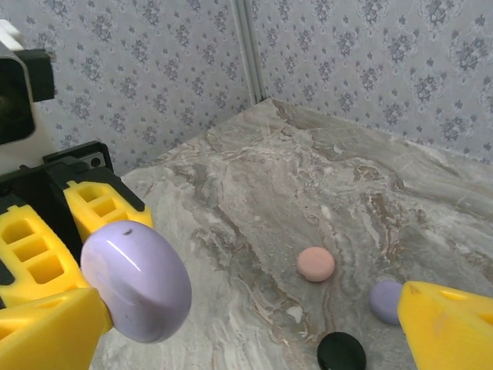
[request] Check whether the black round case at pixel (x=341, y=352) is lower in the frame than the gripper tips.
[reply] Yes
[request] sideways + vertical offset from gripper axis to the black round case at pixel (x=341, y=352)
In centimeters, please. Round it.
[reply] 10 cm right, 21 cm down
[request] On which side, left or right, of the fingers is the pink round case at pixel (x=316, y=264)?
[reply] Right
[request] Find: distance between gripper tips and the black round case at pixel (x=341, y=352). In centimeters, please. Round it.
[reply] About 27 cm
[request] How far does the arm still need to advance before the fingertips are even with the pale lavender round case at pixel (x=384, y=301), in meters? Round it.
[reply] About 0.18 m
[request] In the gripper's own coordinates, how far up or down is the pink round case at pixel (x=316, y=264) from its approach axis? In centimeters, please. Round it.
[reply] 19 cm down
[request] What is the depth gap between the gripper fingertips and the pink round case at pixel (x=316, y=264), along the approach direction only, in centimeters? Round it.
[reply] About 24 cm
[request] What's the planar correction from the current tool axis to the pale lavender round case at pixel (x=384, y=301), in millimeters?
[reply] 155 mm right, 192 mm down
